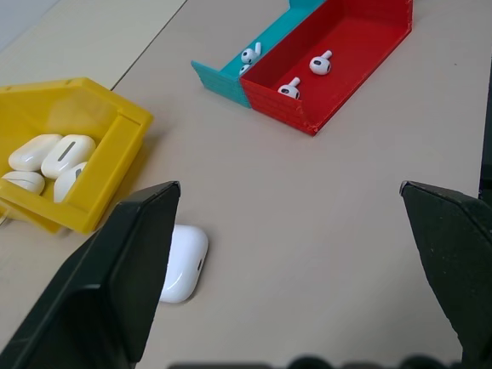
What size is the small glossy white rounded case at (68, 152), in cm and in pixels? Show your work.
Physical size: about 5.0 cm
Endpoints: (41, 169), (91, 139)
Size in pixels = sqrt((91 - 41)^2 + (169 - 139)^2) = 58 px
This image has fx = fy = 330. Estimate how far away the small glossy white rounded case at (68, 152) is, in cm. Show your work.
Depth = focal length * physical size / size in pixels = 330 * 5.0 / 58 = 28.4 cm
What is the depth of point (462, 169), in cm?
19.4
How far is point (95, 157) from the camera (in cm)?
25.4
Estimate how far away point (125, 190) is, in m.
0.28
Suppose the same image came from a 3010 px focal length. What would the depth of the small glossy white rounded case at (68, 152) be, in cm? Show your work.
Depth = focal length * physical size / size in pixels = 3010 * 5.0 / 58 = 259.5 cm
